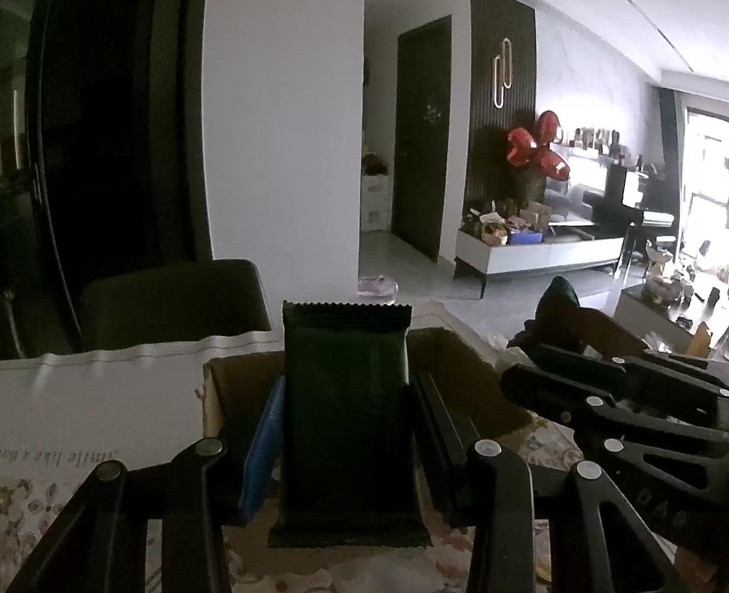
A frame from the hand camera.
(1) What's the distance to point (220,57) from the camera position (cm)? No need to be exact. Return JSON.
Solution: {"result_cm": 92}
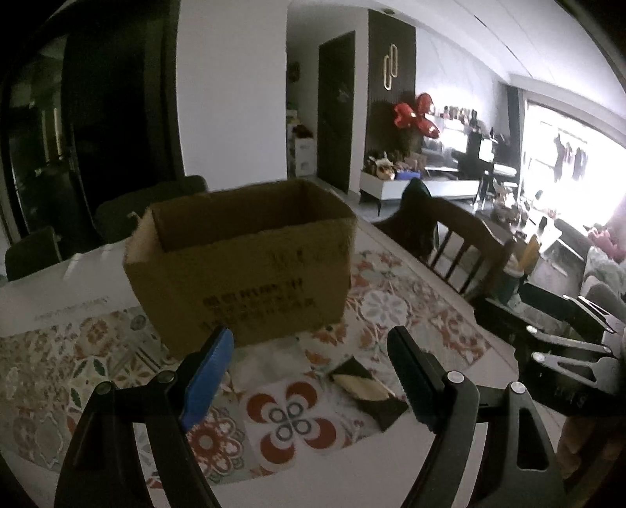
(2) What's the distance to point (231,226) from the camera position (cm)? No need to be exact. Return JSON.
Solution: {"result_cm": 33}
